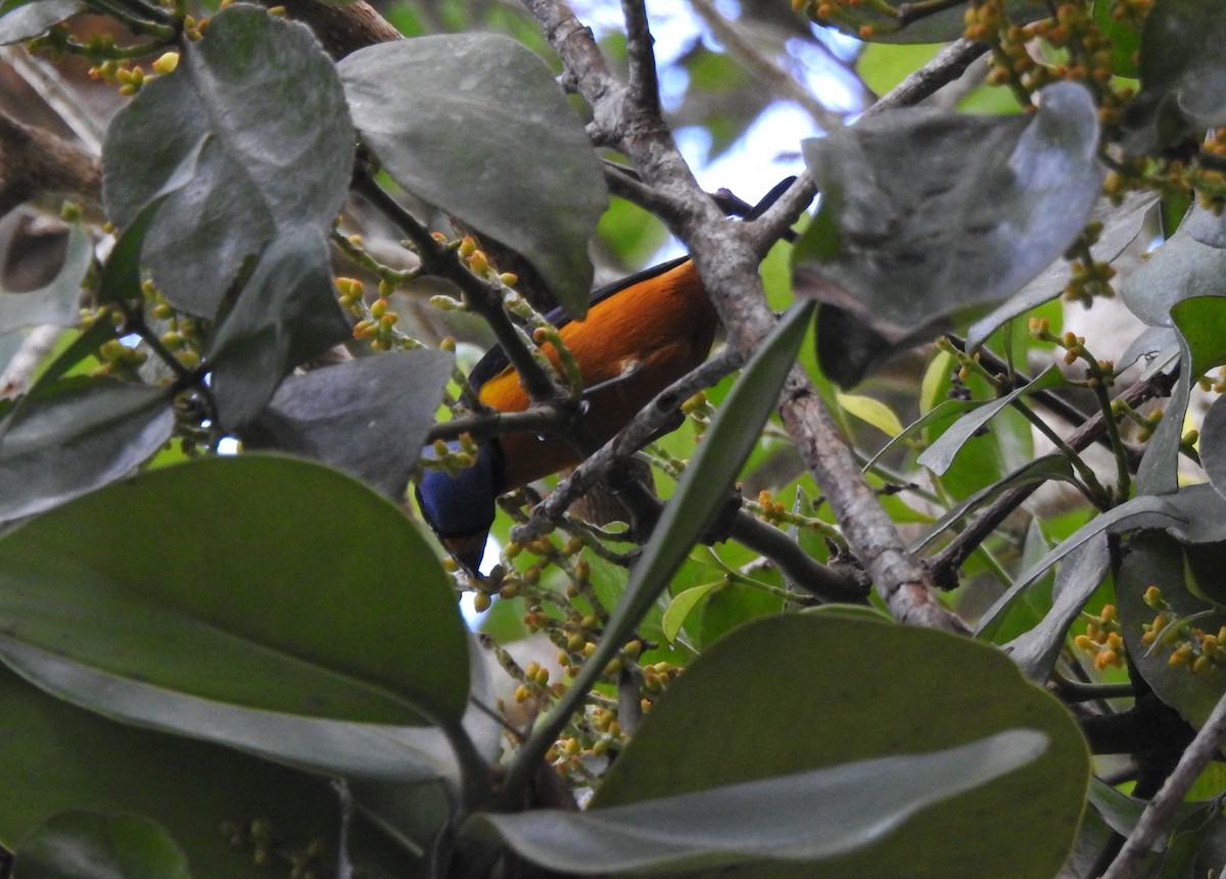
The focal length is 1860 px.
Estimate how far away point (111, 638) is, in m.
0.336
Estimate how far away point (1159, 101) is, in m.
0.381
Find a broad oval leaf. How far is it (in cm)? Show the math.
Position in the image: (938, 218)
Edge pixels: (817, 296), (1095, 117)
Size in pixels = sqrt((1095 - 817)^2 + (296 - 117)^2) = 331 px
True size: about 6.2 cm
Distance from the camera = focal length * true size / size in pixels = 1860 * 6.2 / 331 = 34.8 cm
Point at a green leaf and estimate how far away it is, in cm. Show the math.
Position in the image: (681, 517)
Edge pixels: (513, 792), (810, 303)
Size in pixels = sqrt((810 - 513)^2 + (792 - 303)^2) = 572 px
True size: about 10.5 cm
Distance from the camera = focal length * true size / size in pixels = 1860 * 10.5 / 572 = 34.1 cm
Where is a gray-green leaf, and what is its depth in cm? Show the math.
Position in the image: (484, 146)
Edge pixels: (374, 45), (590, 263)
Size in pixels = sqrt((590 - 374)^2 + (263 - 45)^2) = 307 px
True size: about 6.7 cm
Distance from the camera = focal length * true size / size in pixels = 1860 * 6.7 / 307 = 40.6 cm
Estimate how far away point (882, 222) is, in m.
0.354
